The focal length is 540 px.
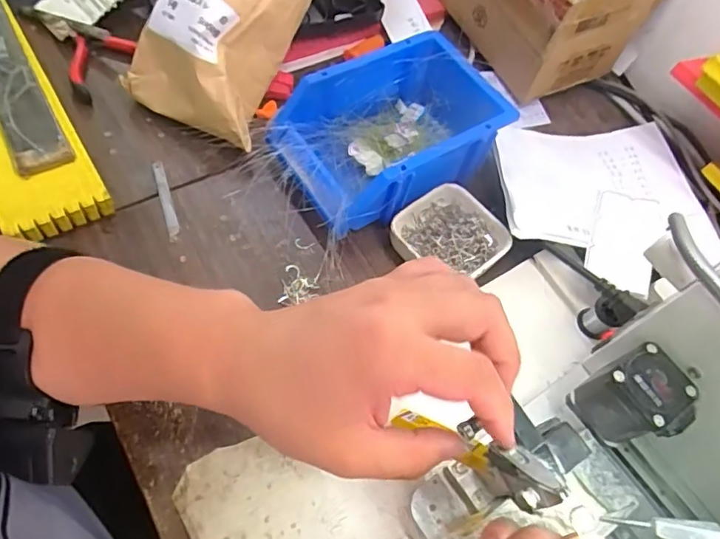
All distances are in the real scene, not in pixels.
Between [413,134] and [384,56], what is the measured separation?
77mm

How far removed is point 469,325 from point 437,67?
13.04 inches

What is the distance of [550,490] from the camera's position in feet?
0.82

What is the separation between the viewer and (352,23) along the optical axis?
56.3 cm

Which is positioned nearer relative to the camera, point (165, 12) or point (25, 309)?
point (25, 309)

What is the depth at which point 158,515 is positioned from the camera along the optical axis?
1.162 ft

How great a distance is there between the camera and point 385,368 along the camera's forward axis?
0.23 metres

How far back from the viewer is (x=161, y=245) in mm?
446

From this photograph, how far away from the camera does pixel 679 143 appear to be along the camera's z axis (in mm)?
561

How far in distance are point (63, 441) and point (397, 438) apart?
0.18m

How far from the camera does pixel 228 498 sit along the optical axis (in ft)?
1.19

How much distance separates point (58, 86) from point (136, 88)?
79 mm

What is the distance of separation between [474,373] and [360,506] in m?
0.19

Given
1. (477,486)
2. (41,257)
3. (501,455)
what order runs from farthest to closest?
(477,486), (41,257), (501,455)

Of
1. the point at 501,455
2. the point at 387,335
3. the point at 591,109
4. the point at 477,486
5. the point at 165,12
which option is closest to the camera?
the point at 387,335

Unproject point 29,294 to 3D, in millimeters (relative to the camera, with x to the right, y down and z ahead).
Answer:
(-171, 13, 281)

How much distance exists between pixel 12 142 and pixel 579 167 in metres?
0.51

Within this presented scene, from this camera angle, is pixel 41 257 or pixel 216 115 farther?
pixel 216 115

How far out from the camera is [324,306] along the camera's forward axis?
0.853ft

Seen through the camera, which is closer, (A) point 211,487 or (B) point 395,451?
(B) point 395,451

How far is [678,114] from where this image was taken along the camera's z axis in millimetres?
576

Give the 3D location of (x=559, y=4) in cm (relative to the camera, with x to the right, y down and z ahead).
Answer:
(17.0, -22.7, 46.4)

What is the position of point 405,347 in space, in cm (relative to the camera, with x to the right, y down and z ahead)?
(1.9, 3.3, 22.7)
